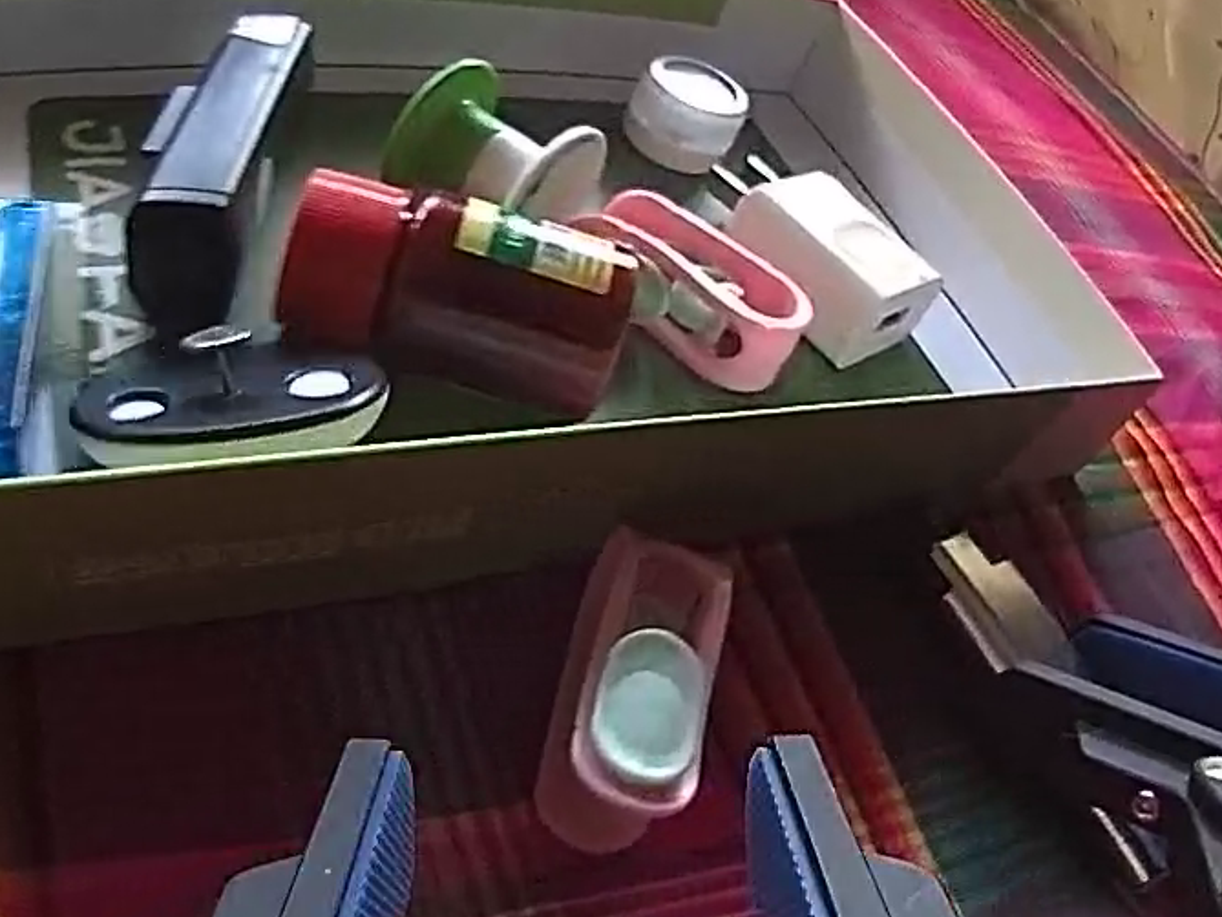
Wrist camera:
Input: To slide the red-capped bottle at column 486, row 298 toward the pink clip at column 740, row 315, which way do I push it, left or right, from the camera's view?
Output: right
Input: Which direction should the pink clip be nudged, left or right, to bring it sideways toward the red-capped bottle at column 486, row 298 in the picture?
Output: left
